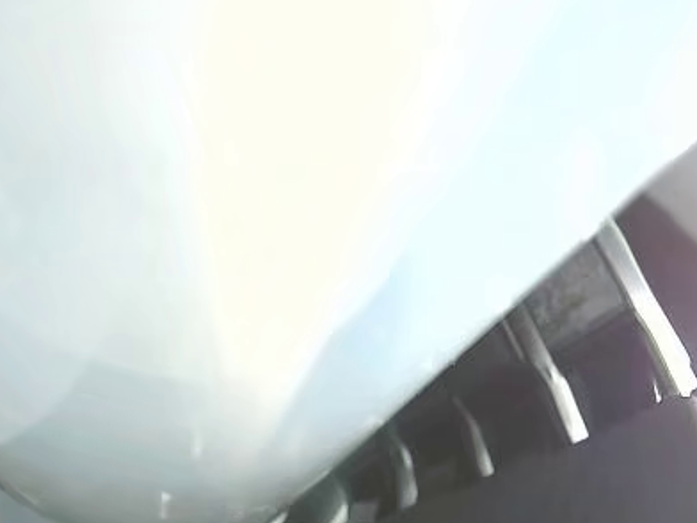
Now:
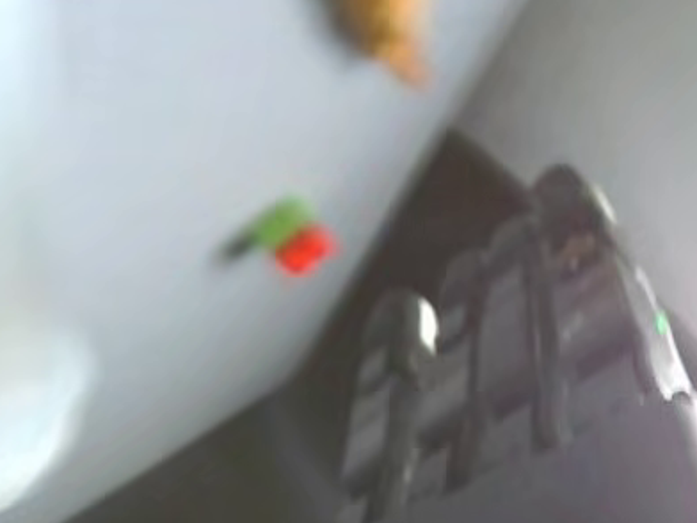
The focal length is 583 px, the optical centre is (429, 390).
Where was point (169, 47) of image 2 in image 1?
out of view
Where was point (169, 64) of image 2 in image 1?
out of view
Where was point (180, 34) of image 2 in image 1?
out of view
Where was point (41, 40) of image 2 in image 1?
out of view
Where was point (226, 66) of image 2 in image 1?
out of view
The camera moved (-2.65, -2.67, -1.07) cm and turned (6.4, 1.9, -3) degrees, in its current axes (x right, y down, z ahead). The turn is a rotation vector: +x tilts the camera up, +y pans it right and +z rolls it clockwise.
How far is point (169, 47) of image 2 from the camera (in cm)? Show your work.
Match in image 1: out of view, so can't triangulate
Depth ≈ 19.4 cm
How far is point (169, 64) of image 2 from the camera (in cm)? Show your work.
Match in image 1: out of view, so can't triangulate
Depth ≈ 20.0 cm
